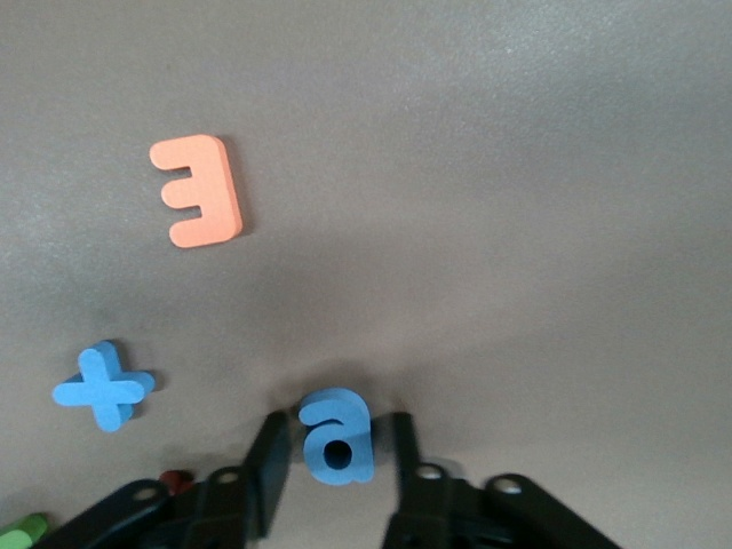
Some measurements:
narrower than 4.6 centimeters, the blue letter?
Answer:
Yep.
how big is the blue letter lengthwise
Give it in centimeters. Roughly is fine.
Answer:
3 centimeters.
